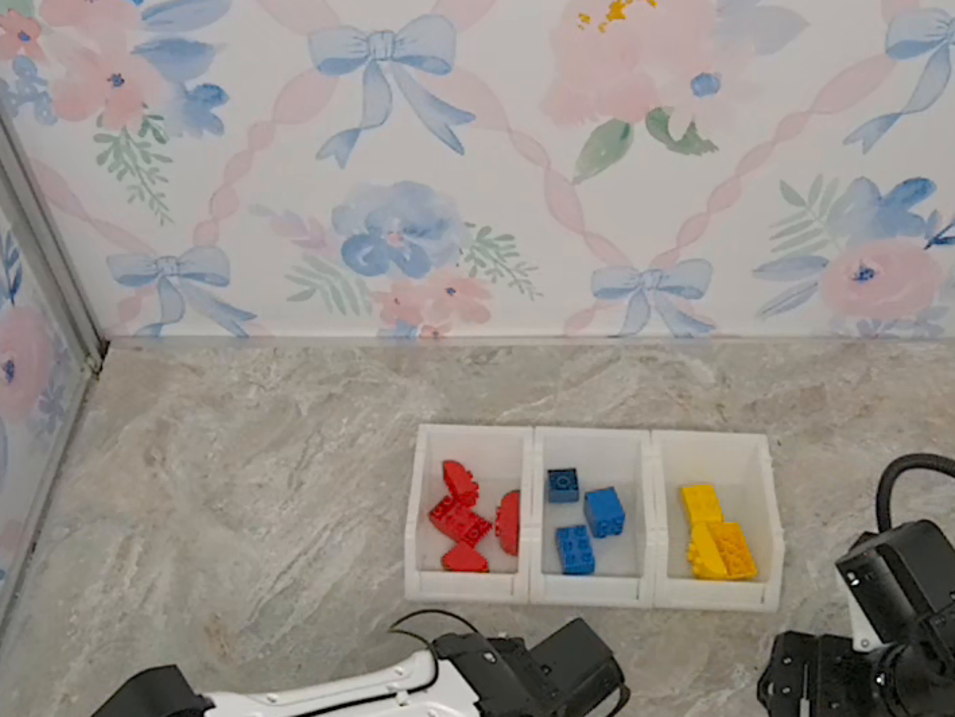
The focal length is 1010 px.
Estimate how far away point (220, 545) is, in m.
1.05
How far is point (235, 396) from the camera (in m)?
1.18
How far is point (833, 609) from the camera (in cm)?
100.5
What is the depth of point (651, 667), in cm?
96.6
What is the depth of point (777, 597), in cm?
96.9
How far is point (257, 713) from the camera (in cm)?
50.4
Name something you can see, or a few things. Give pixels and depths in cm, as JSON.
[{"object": "small red lego brick", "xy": [466, 558], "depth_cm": 103.5}, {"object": "blue lego brick", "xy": [605, 507], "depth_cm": 105.2}, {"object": "yellow long lego brick", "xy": [706, 565], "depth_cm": 100.4}, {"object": "red curved lego brick", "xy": [462, 493], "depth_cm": 106.9}, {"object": "blue lego brick", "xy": [578, 558], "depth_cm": 101.8}, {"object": "long red lego brick", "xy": [457, 514], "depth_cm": 105.1}]
